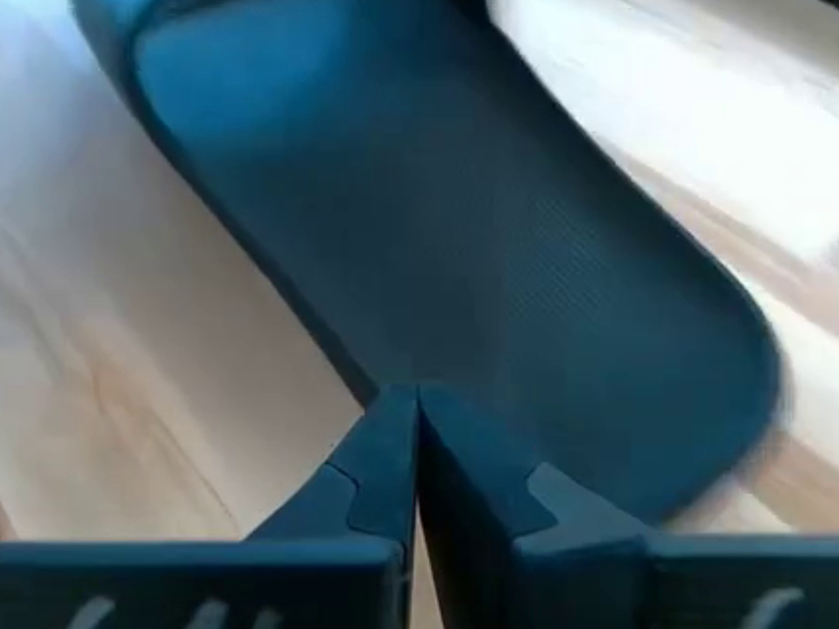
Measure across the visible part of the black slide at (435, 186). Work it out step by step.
Actual size ≈ 10.2 cm
Endpoints: (288, 303), (550, 96)
Size in the image = √((550 − 288)² + (303 − 96)²) = 334 px
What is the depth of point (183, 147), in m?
0.199
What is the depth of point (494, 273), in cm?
17.1
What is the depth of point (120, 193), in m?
0.204
